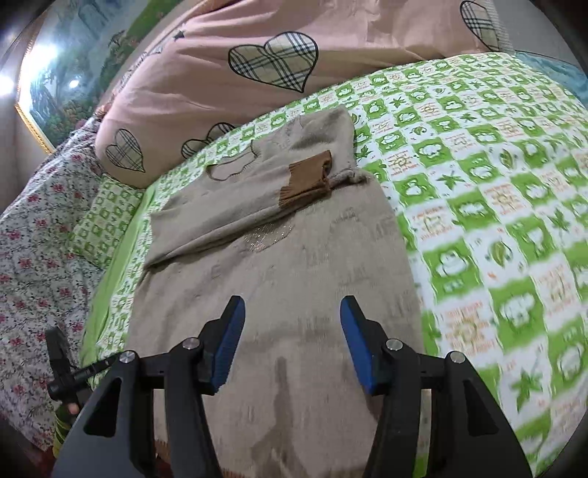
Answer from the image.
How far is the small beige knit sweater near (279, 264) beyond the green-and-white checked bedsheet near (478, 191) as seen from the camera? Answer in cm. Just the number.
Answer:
8.8
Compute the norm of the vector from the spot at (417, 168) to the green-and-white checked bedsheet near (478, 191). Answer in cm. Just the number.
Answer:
7.4
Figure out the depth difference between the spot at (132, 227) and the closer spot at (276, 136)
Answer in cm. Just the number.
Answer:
25.7
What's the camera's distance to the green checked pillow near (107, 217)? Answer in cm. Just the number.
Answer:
63.0
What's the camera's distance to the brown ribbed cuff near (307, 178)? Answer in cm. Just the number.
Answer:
26.1
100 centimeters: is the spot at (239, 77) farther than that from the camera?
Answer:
Nope.
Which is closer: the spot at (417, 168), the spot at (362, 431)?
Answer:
spot at (362, 431)
